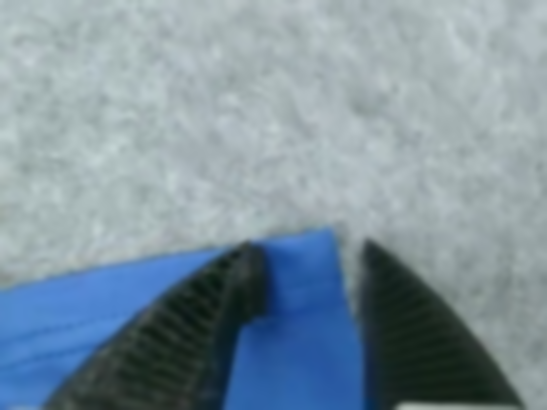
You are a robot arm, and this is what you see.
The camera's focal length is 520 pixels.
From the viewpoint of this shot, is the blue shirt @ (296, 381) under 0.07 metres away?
no

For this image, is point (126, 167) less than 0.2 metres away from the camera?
yes

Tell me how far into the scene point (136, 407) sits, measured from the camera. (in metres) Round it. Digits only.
0.08

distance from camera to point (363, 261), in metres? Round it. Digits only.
0.13

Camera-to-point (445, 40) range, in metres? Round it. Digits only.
0.13

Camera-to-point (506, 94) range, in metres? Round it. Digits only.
0.13

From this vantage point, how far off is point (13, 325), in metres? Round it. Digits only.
0.14

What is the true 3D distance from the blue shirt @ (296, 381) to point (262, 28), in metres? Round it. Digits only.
0.09

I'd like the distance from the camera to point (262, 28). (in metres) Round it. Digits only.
0.14

